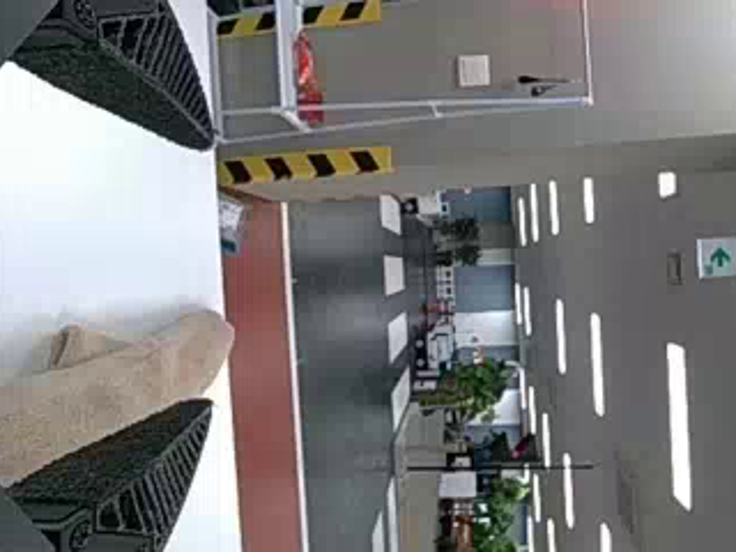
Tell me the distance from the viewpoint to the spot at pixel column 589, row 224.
6.19 metres
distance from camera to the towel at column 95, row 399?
0.33 metres
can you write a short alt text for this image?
black gripper fingers by a tan cloth on a white surface in a big indoor space, seen sideways.
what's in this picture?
a sideways view from a gripper with black ridged fingers near a tan cloth on a white surface, with a large indoor space behind it that has a dark floor, green plants and strip lights on the ceiling.
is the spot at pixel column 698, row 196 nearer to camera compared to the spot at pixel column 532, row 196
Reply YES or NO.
YES
